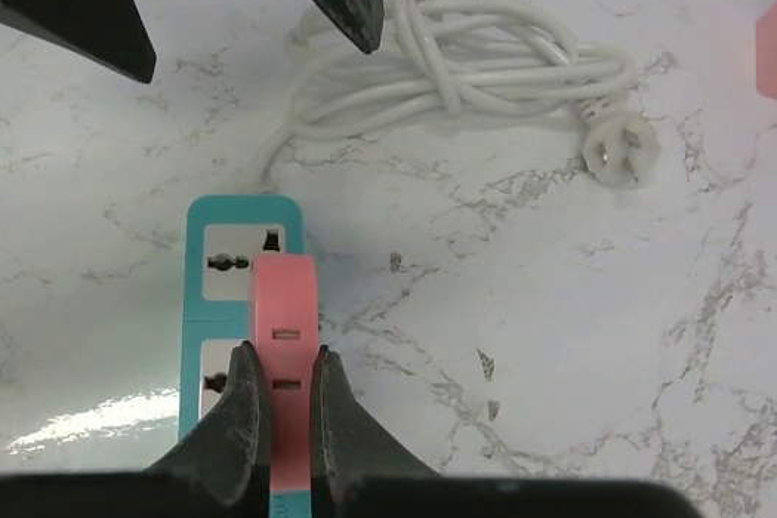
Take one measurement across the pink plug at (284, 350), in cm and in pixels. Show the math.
Physical size: about 6.1 cm
Endpoints: (284, 255), (284, 490)
Size in pixels = 490 - 255 = 235 px
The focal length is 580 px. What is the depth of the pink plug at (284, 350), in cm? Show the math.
Distance = focal length * physical size / size in pixels = 580 * 6.1 / 235 = 15.1 cm
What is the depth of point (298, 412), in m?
0.14
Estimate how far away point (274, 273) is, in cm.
15.7
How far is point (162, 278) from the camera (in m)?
0.26
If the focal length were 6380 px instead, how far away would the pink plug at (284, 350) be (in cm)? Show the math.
Distance = focal length * physical size / size in pixels = 6380 * 6.1 / 235 = 165.6 cm
